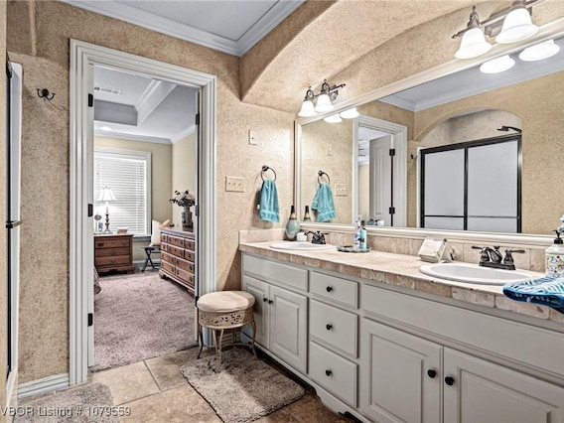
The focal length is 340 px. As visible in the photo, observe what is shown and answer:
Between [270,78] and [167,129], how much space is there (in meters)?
3.68

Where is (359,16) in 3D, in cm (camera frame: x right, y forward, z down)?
(47, 199, -116)

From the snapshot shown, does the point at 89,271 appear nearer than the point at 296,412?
No

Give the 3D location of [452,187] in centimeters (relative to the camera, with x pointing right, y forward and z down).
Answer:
(97, 187, -14)

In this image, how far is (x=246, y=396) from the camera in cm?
195

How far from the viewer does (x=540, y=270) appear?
1480 millimetres

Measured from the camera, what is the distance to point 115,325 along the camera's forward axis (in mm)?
3178

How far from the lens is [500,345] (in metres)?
1.11

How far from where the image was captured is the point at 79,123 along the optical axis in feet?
7.14

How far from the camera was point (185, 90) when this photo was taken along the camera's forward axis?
393cm

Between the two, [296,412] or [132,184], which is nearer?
[296,412]

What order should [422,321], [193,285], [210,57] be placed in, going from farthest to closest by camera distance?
[193,285], [210,57], [422,321]

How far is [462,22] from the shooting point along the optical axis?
1.80 meters

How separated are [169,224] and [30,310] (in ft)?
13.7

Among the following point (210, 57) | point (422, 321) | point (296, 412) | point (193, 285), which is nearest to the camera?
point (422, 321)

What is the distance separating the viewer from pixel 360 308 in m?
1.64

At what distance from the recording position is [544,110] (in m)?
1.50

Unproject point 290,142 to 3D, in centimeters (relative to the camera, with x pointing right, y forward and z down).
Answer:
(8, 308, -63)

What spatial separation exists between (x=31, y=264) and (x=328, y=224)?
6.63 ft

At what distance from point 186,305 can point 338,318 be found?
99.6 inches

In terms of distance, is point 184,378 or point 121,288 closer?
point 184,378

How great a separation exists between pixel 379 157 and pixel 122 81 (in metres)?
3.39

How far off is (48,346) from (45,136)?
1.27 meters
